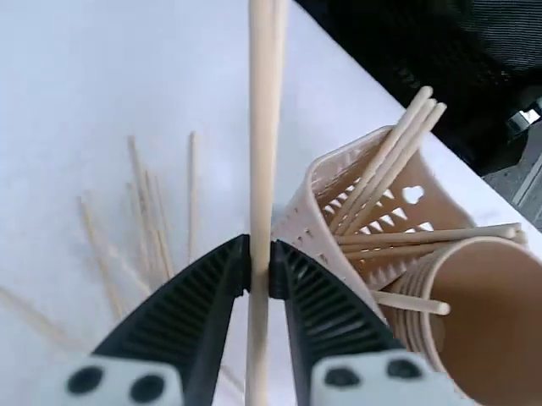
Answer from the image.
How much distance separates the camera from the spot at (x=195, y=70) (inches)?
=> Roughly 15.3 inches.
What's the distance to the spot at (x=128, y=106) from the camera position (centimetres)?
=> I'd say 35.7 centimetres.
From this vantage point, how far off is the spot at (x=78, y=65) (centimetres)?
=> Looks like 35.9 centimetres.
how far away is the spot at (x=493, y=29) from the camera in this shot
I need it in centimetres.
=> Estimated at 56.9 centimetres.
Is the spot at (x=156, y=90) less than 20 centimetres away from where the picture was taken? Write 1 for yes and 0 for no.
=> 0
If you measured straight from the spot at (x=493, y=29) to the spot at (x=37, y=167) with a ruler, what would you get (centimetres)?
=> 62.1 centimetres
